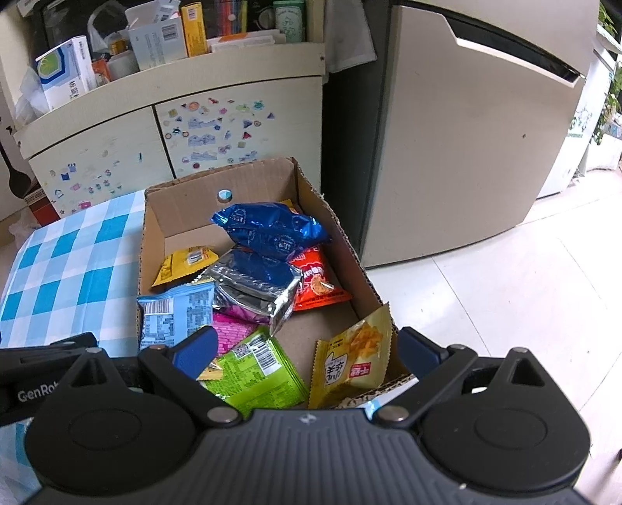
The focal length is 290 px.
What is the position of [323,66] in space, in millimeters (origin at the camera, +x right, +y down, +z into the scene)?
(24, -300, 372)

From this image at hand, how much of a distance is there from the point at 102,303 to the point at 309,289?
10.33 inches

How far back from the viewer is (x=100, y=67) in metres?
0.273

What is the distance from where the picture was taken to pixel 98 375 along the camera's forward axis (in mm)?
68

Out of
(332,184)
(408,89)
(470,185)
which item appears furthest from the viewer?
(332,184)

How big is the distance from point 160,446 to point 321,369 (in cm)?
19.6

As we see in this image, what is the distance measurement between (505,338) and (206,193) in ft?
2.265

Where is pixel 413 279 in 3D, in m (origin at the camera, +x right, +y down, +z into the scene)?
(0.255, 0.042, 0.664)

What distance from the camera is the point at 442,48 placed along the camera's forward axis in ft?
0.937

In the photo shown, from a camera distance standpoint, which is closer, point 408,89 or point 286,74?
point 408,89

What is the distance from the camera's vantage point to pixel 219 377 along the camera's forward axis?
0.183 m

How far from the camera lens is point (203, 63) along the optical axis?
32.1 cm

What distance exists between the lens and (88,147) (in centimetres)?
34.1

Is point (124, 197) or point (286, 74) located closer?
point (286, 74)

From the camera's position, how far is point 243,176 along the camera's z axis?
1.097 feet

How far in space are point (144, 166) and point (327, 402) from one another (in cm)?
44.4

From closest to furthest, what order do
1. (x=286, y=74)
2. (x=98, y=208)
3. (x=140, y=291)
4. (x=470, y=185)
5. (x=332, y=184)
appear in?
(x=140, y=291), (x=286, y=74), (x=98, y=208), (x=470, y=185), (x=332, y=184)

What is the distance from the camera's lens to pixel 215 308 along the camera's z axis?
9.02 inches

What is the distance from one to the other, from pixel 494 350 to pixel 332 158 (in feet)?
1.938

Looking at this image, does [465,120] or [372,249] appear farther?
[372,249]

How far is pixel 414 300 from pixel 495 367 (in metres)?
0.586

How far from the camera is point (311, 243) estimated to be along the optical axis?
0.820 ft

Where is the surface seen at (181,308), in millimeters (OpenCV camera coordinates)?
(-97, 36, 206)
